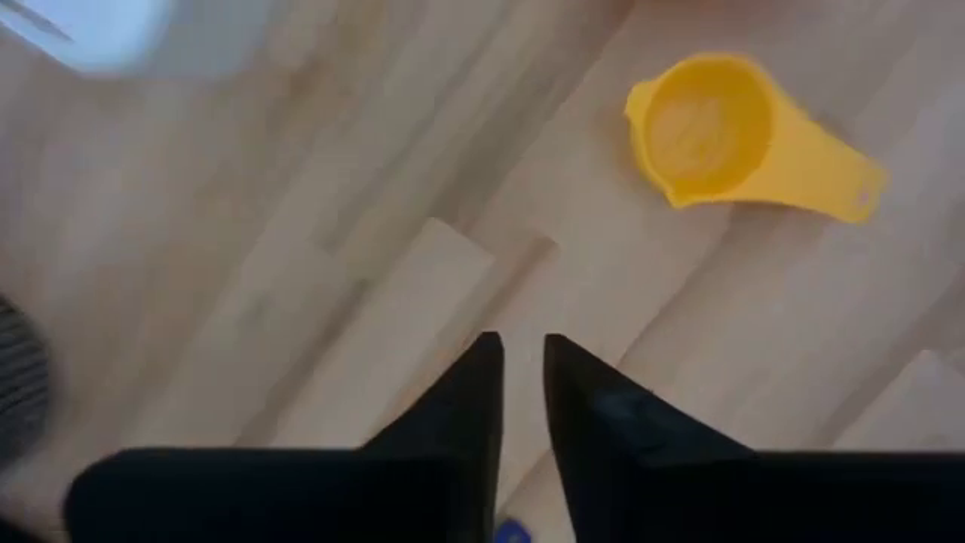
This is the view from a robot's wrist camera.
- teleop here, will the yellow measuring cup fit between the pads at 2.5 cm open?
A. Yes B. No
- B. No
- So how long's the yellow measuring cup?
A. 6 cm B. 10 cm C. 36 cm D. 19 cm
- B. 10 cm
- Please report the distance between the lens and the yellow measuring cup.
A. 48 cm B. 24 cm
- B. 24 cm
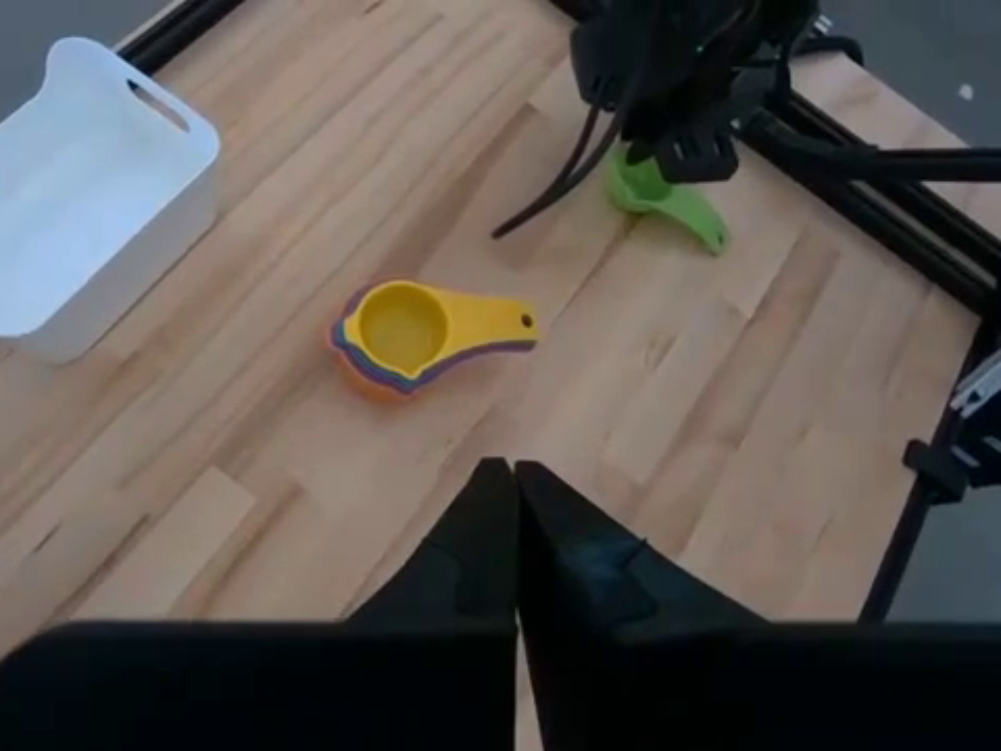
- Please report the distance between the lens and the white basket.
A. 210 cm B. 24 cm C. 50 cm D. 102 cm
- C. 50 cm
